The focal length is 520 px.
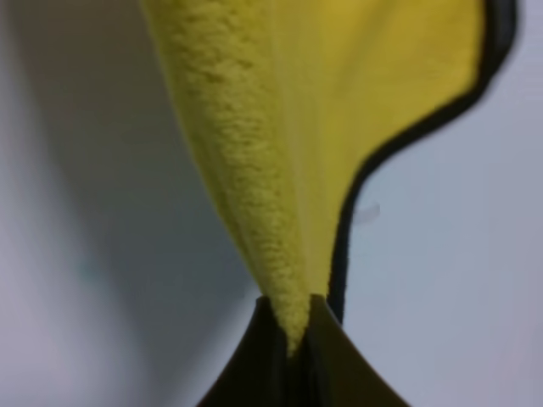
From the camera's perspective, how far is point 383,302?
0.972ft

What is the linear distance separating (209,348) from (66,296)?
72 millimetres

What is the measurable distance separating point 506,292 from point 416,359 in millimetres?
81

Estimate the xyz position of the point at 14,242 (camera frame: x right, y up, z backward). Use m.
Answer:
(-0.100, -0.015, -0.201)

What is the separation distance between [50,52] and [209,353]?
5.87 inches

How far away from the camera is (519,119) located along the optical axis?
32.0 cm

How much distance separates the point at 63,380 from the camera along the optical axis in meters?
0.220

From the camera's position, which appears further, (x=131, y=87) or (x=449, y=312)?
(x=449, y=312)

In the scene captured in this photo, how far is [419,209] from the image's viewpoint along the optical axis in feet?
0.971

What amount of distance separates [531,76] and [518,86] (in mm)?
12

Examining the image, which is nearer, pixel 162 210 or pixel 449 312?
pixel 162 210

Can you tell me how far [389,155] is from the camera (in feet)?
0.907

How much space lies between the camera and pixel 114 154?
21.2 cm

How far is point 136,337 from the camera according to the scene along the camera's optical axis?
0.231 metres

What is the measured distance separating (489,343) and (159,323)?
0.747 feet

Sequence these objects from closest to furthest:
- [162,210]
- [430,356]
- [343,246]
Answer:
[162,210] < [343,246] < [430,356]

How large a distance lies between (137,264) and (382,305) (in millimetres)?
144

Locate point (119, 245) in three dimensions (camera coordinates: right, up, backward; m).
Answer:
(-0.065, -0.018, -0.220)

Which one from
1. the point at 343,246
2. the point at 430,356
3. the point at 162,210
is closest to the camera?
the point at 162,210

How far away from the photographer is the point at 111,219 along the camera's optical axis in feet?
0.710

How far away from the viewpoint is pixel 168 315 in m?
0.236

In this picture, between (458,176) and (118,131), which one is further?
(458,176)

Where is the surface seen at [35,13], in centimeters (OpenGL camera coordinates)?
(-8.7, 6.9, -19.0)
